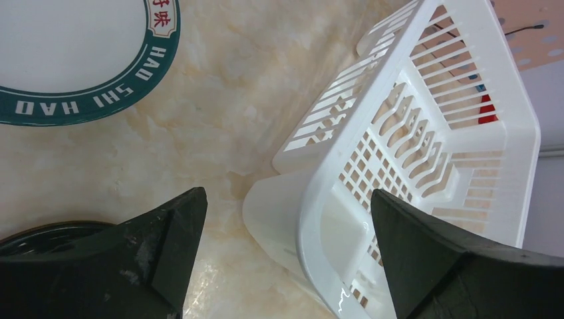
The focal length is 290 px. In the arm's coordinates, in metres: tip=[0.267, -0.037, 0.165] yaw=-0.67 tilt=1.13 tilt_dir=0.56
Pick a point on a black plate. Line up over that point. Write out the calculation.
Black plate: at (40, 232)
Where the gripper would land: (192, 199)
Offset right in the picture ~ -0.108 m
Offset up in the picture ~ -0.025 m
Picture right, in the arm's axes = (cos(yaw), sin(yaw)) = (cos(-0.67), sin(-0.67)) = (0.784, -0.621)
Picture up, in the arm's axes = (-sin(yaw), cos(yaw)) = (0.621, 0.784)
Move = offset right * picture right + offset up * picture up = -0.108 * (0.784, -0.621) + (-0.025) * (0.621, 0.784) = (-0.100, 0.047) m
New position = tip + move = (0.267, -0.037) + (-0.100, 0.047) = (0.167, 0.010) m
Length of the move = sqrt((-0.100)**2 + 0.047**2) = 0.110 m
Lined up before moving (within 0.02 m)? 0.110 >= 0.02, so no
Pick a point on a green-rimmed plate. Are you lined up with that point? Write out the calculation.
Green-rimmed plate: at (73, 53)
Where the gripper would land: (192, 199)
Offset right in the picture ~ -0.102 m
Offset up in the picture ~ 0.112 m
Picture right, in the arm's axes = (cos(yaw), sin(yaw)) = (cos(-0.67), sin(-0.67)) = (0.784, -0.621)
Picture up, in the arm's axes = (-sin(yaw), cos(yaw)) = (0.621, 0.784)
Move = offset right * picture right + offset up * picture up = -0.102 * (0.784, -0.621) + 0.112 * (0.621, 0.784) = (-0.010, 0.151) m
New position = tip + move = (0.267, -0.037) + (-0.010, 0.151) = (0.257, 0.114) m
Length of the move = sqrt((-0.010)**2 + 0.151**2) = 0.151 m
Lined up (within 0.02 m)? 0.151 >= 0.02, so no
